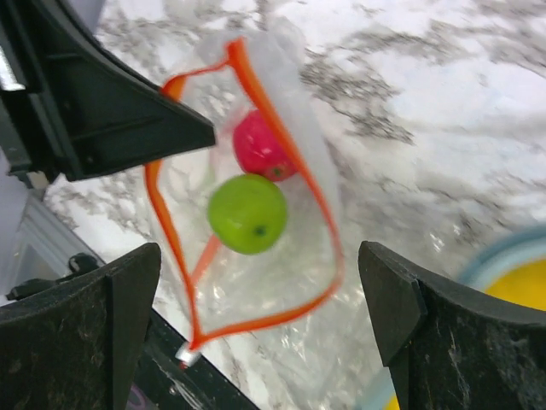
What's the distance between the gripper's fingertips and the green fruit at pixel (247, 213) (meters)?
About 0.153 m.
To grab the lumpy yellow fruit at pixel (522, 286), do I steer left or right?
It's right for the lumpy yellow fruit at pixel (522, 286).
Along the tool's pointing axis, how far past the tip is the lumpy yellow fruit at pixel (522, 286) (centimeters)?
The lumpy yellow fruit at pixel (522, 286) is 2.0 cm ahead.
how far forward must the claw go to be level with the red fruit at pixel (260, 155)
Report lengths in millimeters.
165 mm more.
